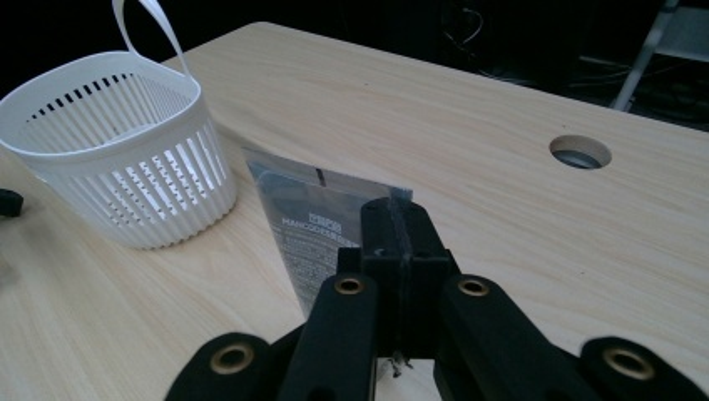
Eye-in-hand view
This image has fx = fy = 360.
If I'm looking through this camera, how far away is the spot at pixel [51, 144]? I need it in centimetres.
29.5 centimetres.

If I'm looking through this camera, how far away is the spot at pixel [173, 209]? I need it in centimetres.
26.3 centimetres.

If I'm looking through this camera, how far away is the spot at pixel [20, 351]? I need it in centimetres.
23.5 centimetres.

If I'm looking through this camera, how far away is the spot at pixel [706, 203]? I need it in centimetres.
26.8 centimetres.

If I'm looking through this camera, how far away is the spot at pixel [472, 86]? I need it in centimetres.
41.6 centimetres.

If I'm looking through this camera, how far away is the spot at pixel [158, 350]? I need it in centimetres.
22.7 centimetres.

